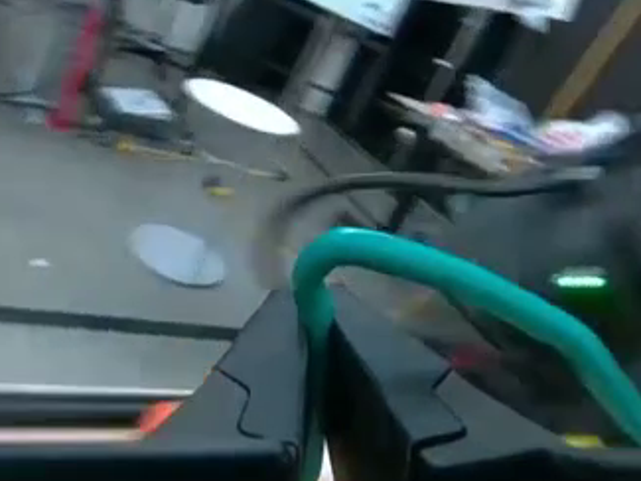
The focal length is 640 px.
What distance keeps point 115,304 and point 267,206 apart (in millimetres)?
1571

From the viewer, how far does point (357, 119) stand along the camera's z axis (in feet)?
17.112

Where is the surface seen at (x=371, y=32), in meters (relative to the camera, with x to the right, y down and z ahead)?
(0.356, -1.497, 4.598)

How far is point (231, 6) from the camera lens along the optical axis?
13.691ft

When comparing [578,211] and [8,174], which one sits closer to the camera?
[578,211]

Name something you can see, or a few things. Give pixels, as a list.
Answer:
- teal-green cord [318, 259]

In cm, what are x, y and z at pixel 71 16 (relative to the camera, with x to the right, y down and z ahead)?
(-128.9, -116.2, 312.7)

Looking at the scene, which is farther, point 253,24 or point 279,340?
point 253,24

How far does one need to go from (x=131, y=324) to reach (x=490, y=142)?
146.5 centimetres

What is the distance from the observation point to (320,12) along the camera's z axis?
4.509 metres

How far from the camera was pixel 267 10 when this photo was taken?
14.159 feet

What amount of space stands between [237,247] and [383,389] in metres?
2.793

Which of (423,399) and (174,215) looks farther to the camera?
(174,215)

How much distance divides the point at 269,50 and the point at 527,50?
169.6 cm

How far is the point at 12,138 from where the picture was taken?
2641mm

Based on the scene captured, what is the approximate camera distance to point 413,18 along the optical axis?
4.752m

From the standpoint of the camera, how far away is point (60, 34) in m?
3.125

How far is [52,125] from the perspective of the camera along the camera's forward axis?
2.978m
